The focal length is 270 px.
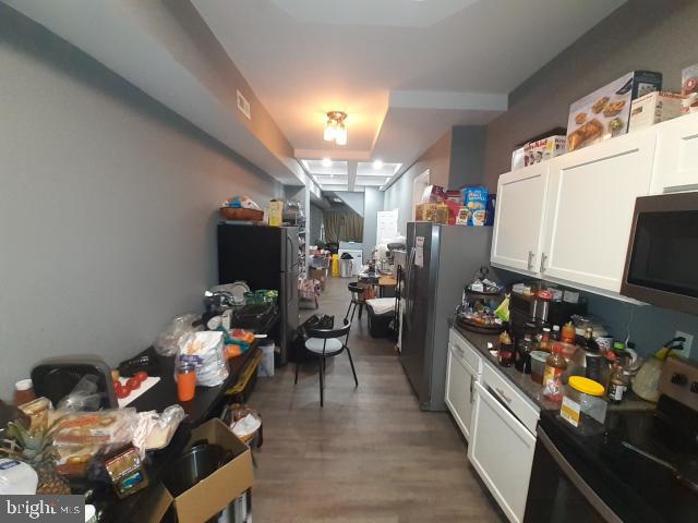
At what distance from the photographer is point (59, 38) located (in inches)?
42.5

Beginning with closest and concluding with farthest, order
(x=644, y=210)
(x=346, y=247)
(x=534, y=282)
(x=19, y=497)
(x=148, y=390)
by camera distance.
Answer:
(x=19, y=497) → (x=644, y=210) → (x=148, y=390) → (x=534, y=282) → (x=346, y=247)

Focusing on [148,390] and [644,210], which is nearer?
[644,210]

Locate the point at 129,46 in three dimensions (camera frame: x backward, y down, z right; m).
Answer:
(-1.12, -0.90, -0.91)

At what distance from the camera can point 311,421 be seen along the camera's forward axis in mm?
2135

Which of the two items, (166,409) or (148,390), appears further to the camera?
(148,390)

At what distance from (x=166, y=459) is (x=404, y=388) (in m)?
2.14

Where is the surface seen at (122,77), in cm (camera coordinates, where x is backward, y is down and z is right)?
(-138, -94, -116)

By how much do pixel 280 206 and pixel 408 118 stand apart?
61.7 inches

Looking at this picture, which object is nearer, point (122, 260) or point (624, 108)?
point (624, 108)

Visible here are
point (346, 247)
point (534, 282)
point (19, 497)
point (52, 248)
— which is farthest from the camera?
point (346, 247)

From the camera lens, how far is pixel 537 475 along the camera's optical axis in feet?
3.68

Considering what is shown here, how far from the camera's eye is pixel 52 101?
1.06 metres

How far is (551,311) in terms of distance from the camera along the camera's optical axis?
5.09 feet

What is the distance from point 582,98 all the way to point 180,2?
6.84 ft

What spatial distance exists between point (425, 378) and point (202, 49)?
2.68 m

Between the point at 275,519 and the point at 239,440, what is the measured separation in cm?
57

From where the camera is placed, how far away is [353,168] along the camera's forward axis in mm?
4832

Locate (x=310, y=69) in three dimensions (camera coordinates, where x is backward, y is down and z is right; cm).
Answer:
(-192, -137, -28)

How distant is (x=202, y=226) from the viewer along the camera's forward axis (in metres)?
2.27

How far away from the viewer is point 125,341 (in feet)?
4.90

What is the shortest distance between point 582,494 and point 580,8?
2.12m

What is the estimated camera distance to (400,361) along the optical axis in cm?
310
